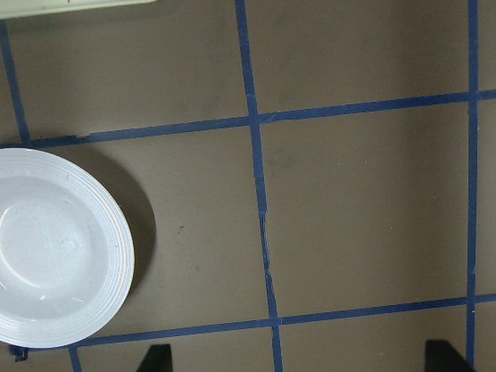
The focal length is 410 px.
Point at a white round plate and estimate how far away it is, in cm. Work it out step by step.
Position in the image: (55, 252)
Edge pixels: (55, 156), (55, 346)
Size in the image = 346 - 156 = 190 px
Physical size: about 21.2 cm
Distance = focal length * physical size / size in the image = 410 * 21.2 / 190 = 45.7 cm
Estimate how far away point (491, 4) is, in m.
0.424
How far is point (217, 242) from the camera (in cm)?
47.1
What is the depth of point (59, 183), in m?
0.420
